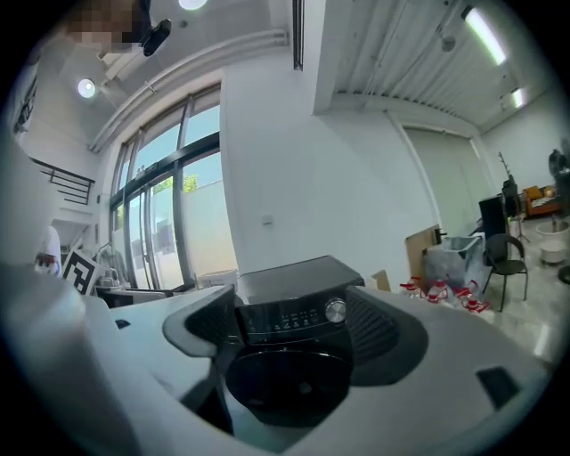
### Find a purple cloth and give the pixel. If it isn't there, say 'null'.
null

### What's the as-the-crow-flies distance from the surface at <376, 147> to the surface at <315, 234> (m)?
1.31

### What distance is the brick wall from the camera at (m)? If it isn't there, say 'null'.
null

